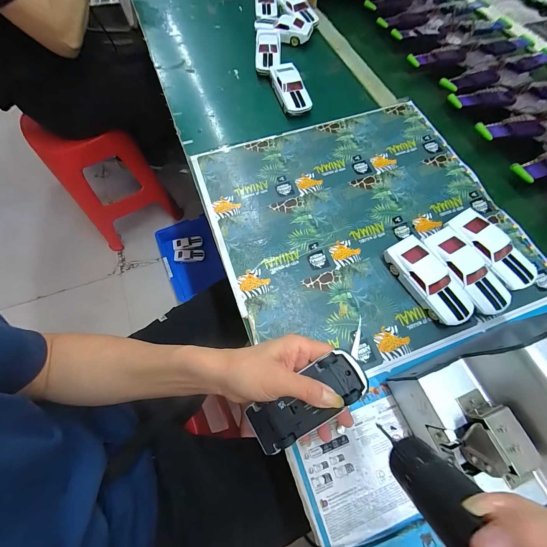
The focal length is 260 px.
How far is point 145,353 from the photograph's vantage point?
301mm

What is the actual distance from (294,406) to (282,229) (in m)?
0.25

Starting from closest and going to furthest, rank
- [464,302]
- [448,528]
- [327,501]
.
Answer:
[448,528] → [327,501] → [464,302]

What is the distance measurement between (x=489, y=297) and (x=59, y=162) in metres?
1.22

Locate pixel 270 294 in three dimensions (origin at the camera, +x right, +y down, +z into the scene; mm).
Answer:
(-5, 30, 369)

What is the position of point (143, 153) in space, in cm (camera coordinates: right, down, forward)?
(-48.7, -44.9, 97.8)

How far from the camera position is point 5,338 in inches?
10.70

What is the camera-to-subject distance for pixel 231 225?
0.42 meters

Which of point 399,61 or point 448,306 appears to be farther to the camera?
point 399,61

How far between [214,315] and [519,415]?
1.641 feet

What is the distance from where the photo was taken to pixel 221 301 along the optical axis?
595 millimetres

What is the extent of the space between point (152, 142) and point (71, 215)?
1212 millimetres

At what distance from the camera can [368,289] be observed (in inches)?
14.68

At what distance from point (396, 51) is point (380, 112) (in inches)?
9.93

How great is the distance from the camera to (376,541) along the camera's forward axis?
0.860 ft

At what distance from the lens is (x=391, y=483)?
28.5cm

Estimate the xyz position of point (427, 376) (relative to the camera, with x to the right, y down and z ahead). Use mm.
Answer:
(149, 100, 253)

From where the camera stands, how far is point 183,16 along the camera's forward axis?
72.6cm

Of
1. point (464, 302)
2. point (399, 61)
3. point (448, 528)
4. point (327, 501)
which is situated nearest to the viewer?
point (448, 528)

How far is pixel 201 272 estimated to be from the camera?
119.8cm

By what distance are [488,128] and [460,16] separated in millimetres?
370

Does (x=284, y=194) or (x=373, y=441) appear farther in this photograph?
(x=284, y=194)

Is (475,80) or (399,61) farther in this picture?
(399,61)
